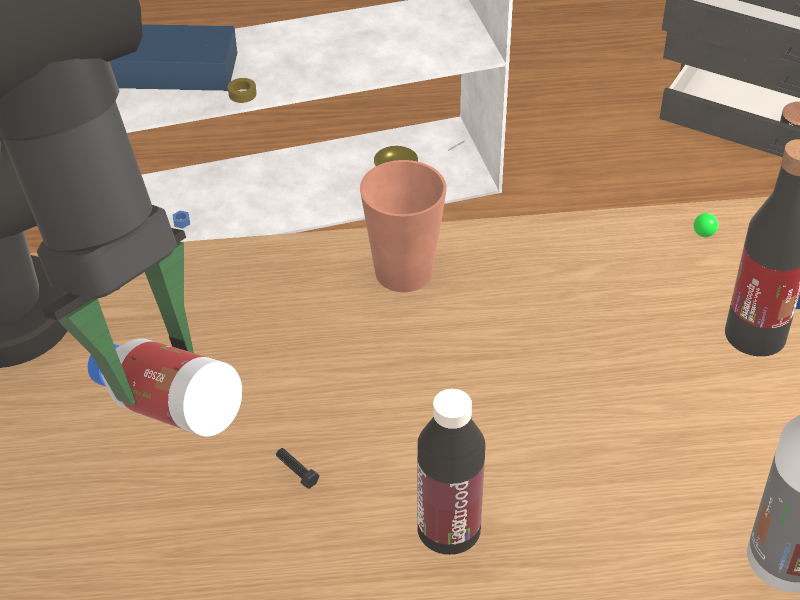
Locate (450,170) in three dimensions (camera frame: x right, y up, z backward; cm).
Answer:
(10.6, 27.1, -283.8)

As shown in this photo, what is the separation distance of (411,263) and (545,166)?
5.101 feet

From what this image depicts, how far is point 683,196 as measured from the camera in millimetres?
2783

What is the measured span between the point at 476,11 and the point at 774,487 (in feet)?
5.83

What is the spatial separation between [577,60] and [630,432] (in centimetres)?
200.1

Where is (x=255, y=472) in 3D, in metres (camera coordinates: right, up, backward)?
(-0.130, -0.155, -1.221)

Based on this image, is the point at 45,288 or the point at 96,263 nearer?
the point at 96,263

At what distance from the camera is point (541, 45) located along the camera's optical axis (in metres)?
3.17

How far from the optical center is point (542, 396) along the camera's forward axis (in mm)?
1282

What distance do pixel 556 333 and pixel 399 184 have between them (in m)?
0.22

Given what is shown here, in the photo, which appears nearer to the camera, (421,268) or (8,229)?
(8,229)

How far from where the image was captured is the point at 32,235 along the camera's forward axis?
2.72 m

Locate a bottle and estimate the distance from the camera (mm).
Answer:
(177,386), 856 mm

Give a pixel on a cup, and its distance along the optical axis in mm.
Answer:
[403, 234], 1313 mm

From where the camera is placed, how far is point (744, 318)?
1.29 metres

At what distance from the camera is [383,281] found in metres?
1.38

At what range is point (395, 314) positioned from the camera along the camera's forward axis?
1360 mm

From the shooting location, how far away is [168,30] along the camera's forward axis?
254.6 cm
